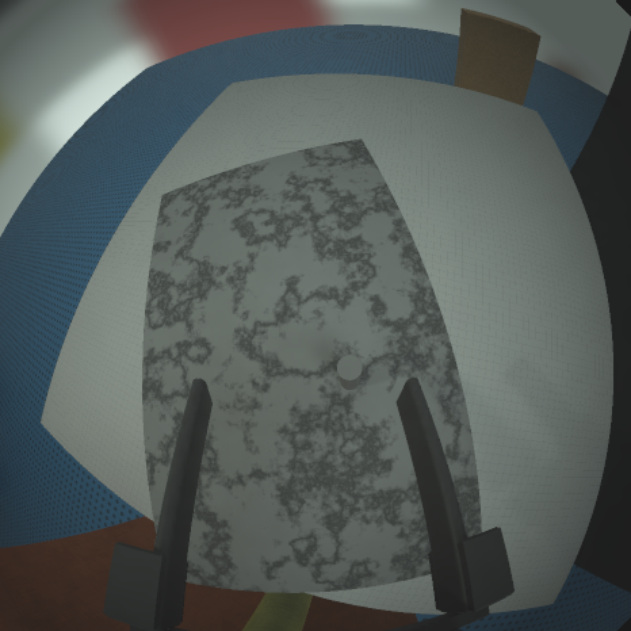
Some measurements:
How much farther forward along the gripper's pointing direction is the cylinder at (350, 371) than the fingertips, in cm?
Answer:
Around 5.2 cm to go.
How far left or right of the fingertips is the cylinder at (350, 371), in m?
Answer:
Roughly 0.035 m right.
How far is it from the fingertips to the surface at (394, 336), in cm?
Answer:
16.5 cm.
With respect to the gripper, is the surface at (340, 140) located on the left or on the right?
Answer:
Going by the photo, right.
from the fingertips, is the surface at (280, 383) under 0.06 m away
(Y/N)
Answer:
N
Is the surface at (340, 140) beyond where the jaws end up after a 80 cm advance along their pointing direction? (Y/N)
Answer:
N
